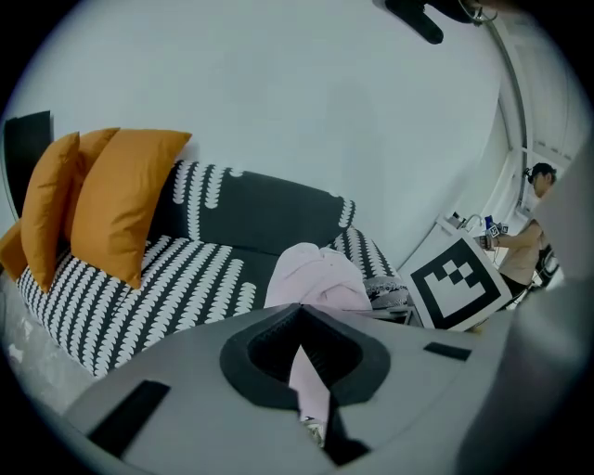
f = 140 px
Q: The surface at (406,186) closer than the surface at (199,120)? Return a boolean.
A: False
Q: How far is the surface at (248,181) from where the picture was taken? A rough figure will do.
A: 19 in
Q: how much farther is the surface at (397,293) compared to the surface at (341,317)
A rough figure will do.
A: 10 in
